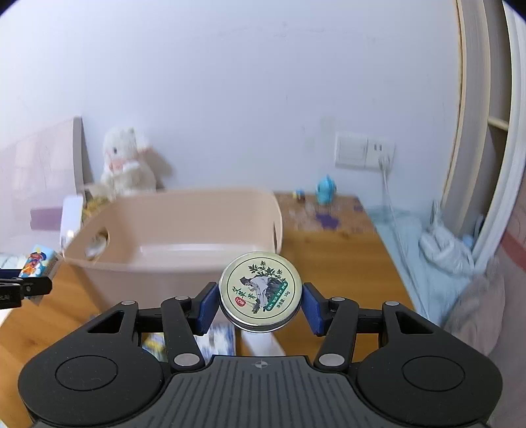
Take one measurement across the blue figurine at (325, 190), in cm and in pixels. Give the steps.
Real span ~ 7.6 cm
Edges: (320, 205), (330, 177)
Span in pixels = sqrt((330 - 320)**2 + (205 - 177)**2) = 30 px
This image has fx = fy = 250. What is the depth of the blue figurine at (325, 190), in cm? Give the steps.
Distance from the camera = focal length * real span / span in pixels = 250 * 7.6 / 30 = 63.3 cm
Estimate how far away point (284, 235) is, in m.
0.500
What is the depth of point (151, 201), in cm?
40.5
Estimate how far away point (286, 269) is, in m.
0.137
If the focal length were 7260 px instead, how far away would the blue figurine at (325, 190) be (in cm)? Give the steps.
Distance from the camera = focal length * real span / span in pixels = 7260 * 7.6 / 30 = 1839.2 cm
